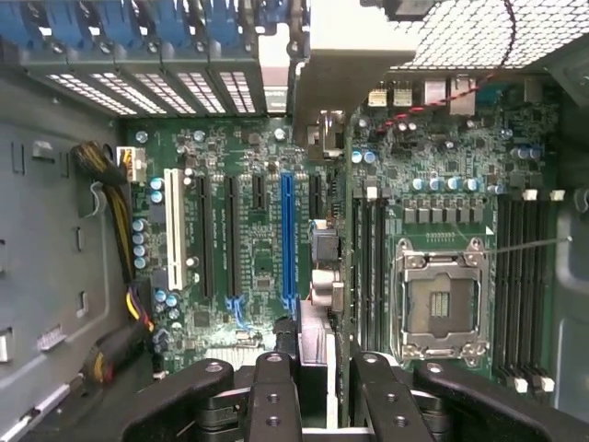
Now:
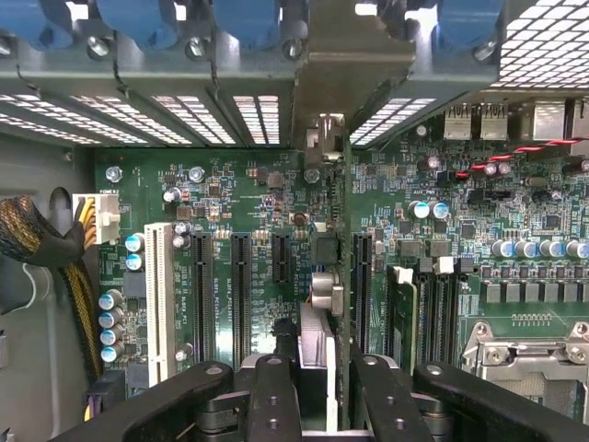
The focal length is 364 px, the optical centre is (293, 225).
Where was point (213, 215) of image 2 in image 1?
[211, 164]
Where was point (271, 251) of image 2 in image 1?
[252, 189]
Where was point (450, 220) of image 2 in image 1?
[379, 165]
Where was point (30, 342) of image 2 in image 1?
[93, 241]
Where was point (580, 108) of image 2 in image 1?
[455, 82]
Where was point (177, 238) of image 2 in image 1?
[186, 179]
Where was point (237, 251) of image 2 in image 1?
[228, 188]
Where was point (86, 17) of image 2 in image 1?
[147, 33]
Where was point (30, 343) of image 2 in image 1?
[93, 242]
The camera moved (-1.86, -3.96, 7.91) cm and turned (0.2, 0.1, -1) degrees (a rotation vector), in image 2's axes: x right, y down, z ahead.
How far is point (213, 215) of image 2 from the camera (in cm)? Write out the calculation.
Match in image 1: (211, 164)
Lens distortion: small
Without the rotation = (211, 164) rotated by (-0.2, -0.1, 1) degrees = (211, 164)
Disparity in y = 164 - 215 = -51 px
Pixels from centre = 164 - 225 = -61 px
Depth = (focal length × move down - pixels from centre × move ahead) / disparity = (364 × (-3.96) - (-61) × 7.91) / (-51) = (-1441.44 - (-482.51)) / (-51) = -958.93 / (-51) = 18.8 cm
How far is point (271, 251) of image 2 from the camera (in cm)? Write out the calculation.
Match in image 1: (252, 189)
Lens distortion: small
Without the rotation = (252, 189) rotated by (-0.2, -0.1, 1) degrees = (252, 190)
Disparity in y = 190 - 251 = -61 px
Pixels from centre = 190 - 225 = -35 px
Depth = (focal length × move down - pixels from centre × move ahead) / disparity = (364 × (-3.96) - (-35) × 7.91) / (-61) = (-1441.44 - (-276.85)) / (-61) = -1164.59 / (-61) = 19.1 cm
